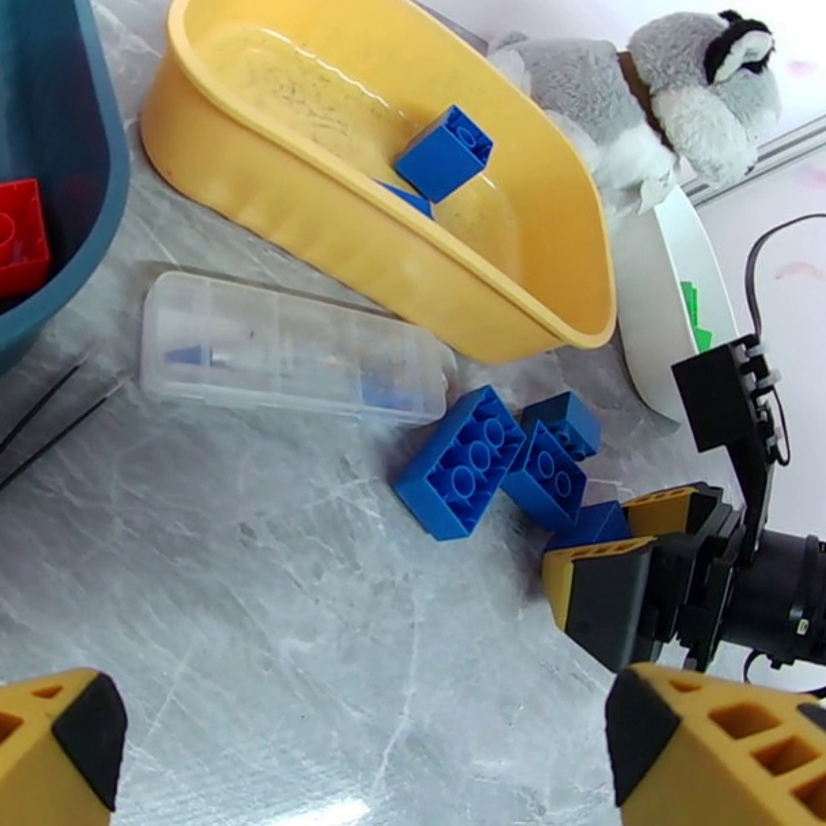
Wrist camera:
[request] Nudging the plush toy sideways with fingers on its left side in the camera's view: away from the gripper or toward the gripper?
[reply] Away from the gripper.
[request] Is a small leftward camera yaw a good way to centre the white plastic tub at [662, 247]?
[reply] No.
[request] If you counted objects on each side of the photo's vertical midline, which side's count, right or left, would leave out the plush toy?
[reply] Left.
